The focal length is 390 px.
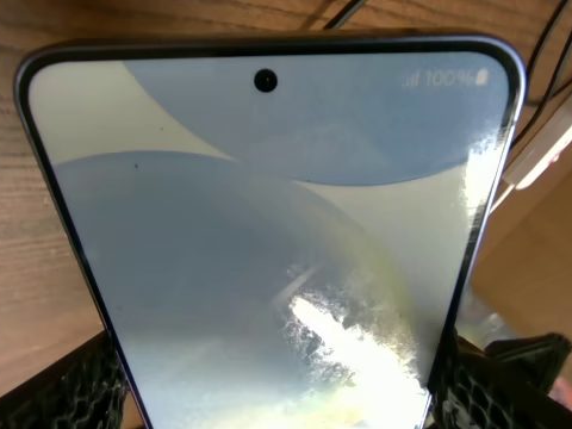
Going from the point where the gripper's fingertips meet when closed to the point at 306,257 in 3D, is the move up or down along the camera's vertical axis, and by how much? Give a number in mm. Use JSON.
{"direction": "up", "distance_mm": 26}

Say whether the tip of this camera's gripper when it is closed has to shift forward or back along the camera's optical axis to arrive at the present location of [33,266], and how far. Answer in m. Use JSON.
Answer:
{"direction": "forward", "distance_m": 0.073}

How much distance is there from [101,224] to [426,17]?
0.645 feet

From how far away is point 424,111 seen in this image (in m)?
0.06

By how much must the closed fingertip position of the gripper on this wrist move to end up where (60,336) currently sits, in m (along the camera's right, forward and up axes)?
(-0.124, 0.117, -0.034)

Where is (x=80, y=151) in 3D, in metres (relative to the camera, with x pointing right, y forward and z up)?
(-0.034, 0.063, 0.010)

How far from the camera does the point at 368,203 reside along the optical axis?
6.8 cm

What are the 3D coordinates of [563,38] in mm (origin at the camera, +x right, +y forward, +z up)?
(226, 312, 144)

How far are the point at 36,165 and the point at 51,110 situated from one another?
0.09 m

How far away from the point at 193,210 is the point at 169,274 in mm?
16

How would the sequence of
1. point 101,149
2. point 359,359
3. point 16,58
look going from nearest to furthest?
point 101,149 → point 359,359 → point 16,58

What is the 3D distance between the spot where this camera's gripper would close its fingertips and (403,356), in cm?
2.8

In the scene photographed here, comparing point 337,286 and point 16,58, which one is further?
point 16,58

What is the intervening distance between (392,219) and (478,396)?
0.04 metres

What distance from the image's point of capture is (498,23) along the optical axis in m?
0.24

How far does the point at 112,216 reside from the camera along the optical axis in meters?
0.07

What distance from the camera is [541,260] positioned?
82.9cm

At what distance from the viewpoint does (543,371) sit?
1.264 ft

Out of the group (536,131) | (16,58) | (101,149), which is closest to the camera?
(101,149)

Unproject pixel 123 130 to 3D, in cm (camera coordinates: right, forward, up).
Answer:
(-2.6, 6.2, 1.3)

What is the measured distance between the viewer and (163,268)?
0.247ft

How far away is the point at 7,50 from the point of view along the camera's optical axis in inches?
4.28

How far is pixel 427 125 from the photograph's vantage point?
0.06 m

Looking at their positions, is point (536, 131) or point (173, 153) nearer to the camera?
point (173, 153)

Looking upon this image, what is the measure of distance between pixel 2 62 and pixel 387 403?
0.459 feet

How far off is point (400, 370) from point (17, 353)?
8.12 inches

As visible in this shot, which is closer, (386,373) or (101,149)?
(101,149)
